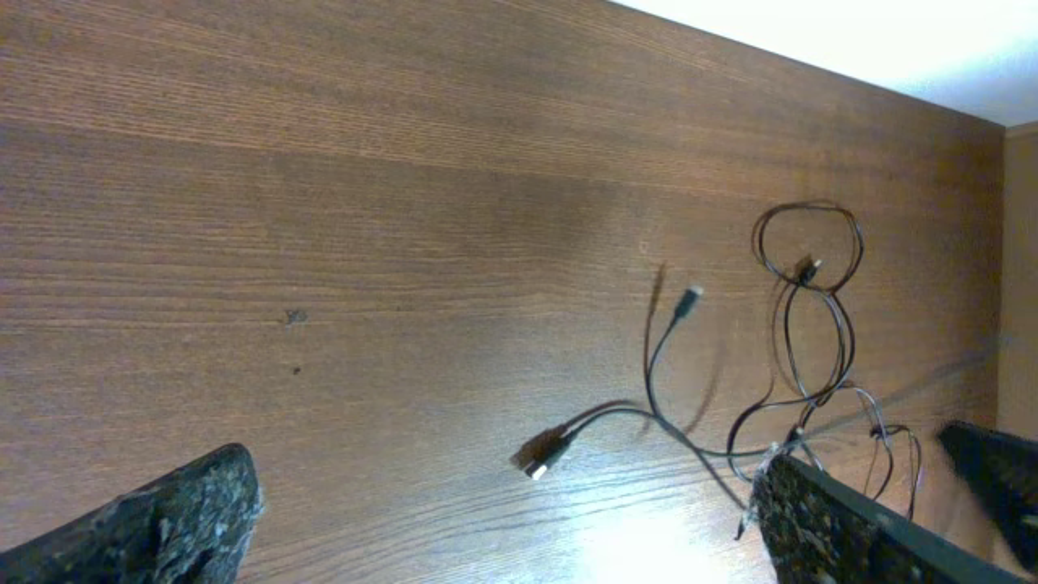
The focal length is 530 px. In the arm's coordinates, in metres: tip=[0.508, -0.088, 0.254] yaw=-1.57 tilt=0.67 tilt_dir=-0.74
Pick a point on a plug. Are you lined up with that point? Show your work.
Plug: at (557, 445)
Where the gripper would land if it went straight down: (316, 353)
Gap right in the image ≈ 0.179 m
Gap up in the image ≈ -0.078 m
Image right, in the arm's axes = (cos(yaw), sin(yaw)) = (cos(-1.57), sin(-1.57)) = (0.001, -1.000)
Image up, in the arm's axes = (-sin(yaw), cos(yaw)) = (1.000, 0.001)
Move = gap right × image right + gap up × image up = 0.179 × (0.001, -1.000) + (-0.078) × (1.000, 0.001) = (-0.078, -0.179) m
Goal = tip + move = (0.508, -0.088) + (-0.078, -0.179) = (0.430, -0.267) m
Distance to move = √((-0.078)² + (-0.179)²) = 0.195 m
Lined up (within 0.02 m)? 0.195 ≥ 0.02, so no
